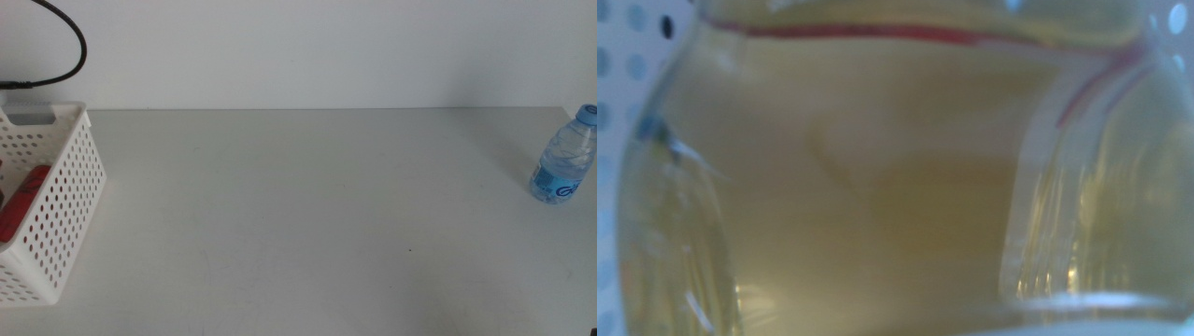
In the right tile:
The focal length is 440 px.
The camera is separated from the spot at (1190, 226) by 8.2 in.
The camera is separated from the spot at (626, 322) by 7.2 in.
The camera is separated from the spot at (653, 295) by 7.2 in.
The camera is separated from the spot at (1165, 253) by 7.9 in.
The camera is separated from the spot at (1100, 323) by 3.1 in.
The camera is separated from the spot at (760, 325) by 3.5 in.
